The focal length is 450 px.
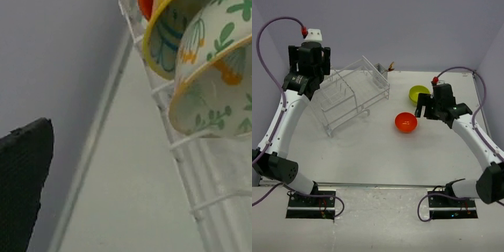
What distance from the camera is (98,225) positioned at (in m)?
0.572

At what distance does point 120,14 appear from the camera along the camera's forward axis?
0.655 metres

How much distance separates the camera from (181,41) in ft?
0.746

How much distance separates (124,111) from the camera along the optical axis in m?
0.595

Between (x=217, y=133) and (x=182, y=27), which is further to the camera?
(x=217, y=133)

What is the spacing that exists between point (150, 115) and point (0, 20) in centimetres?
20.8

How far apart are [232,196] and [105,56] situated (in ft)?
0.879

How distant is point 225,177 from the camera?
1.684ft

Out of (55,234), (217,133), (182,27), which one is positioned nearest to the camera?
(182,27)

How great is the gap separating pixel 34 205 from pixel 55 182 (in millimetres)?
487

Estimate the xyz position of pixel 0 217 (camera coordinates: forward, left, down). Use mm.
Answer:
(114, 28, 21)

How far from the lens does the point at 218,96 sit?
0.272 m

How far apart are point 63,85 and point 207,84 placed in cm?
34.8

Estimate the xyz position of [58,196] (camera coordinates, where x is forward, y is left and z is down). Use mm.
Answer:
(624, 84, 90)

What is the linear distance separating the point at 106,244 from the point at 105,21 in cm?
29.1

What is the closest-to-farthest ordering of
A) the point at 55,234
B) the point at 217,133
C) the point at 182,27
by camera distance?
the point at 182,27, the point at 217,133, the point at 55,234

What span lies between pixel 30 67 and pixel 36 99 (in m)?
0.040

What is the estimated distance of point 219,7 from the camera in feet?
0.650

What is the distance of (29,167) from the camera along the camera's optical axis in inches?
5.09

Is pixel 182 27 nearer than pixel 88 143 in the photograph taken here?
Yes

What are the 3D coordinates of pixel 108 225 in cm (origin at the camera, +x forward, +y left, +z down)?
(56.6, 1.8, 11.7)

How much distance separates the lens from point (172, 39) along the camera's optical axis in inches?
9.54
